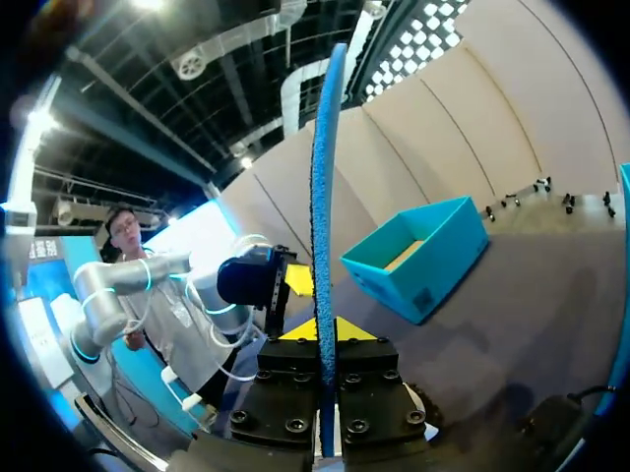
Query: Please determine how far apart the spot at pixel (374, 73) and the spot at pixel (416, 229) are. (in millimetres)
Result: 5889 millimetres.
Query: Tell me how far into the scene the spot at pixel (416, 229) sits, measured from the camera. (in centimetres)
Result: 71.8 centimetres.
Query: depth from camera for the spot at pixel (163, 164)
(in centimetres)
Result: 353.2 centimetres.
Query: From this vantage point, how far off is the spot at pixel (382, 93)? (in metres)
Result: 1.831 metres.
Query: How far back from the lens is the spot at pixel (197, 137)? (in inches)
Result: 156.9 inches.
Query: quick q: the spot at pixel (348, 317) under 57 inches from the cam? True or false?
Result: True.
